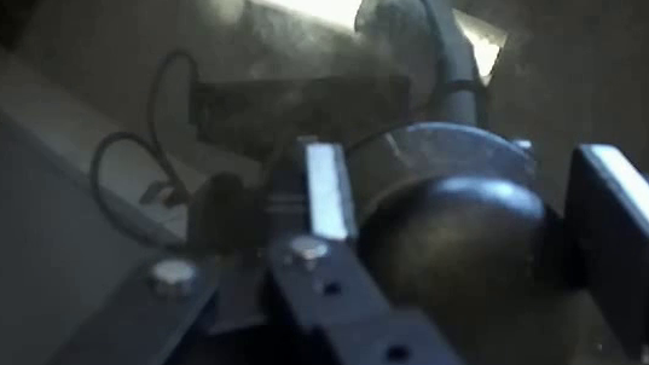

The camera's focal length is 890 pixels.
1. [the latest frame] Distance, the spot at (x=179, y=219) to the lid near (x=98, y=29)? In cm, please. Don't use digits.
Five centimetres.
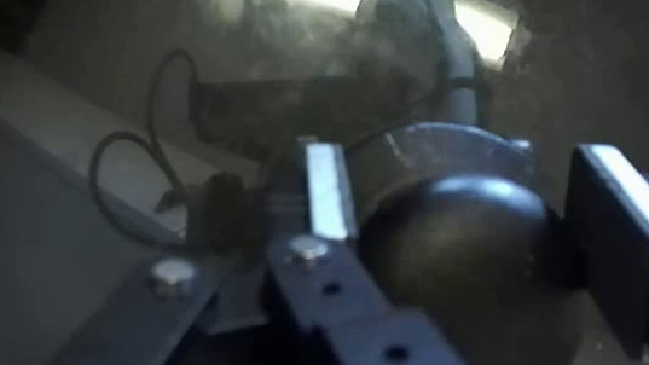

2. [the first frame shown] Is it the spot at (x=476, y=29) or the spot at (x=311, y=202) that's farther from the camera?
The spot at (x=476, y=29).
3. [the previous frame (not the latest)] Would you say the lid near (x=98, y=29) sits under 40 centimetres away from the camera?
Yes.
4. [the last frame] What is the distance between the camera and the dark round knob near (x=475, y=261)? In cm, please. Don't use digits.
Sixteen centimetres.
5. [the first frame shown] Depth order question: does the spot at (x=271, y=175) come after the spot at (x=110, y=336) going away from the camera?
Yes.
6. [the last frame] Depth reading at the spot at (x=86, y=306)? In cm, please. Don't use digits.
Twenty-two centimetres.
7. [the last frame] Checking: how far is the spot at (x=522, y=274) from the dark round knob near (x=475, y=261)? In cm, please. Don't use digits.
One centimetre.
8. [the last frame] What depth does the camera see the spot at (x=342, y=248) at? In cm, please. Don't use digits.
Thirteen centimetres.
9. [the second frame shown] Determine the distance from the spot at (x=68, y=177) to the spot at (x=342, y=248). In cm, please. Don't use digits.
Eleven centimetres.
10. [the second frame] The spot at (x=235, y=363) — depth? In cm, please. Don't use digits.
Twelve centimetres.
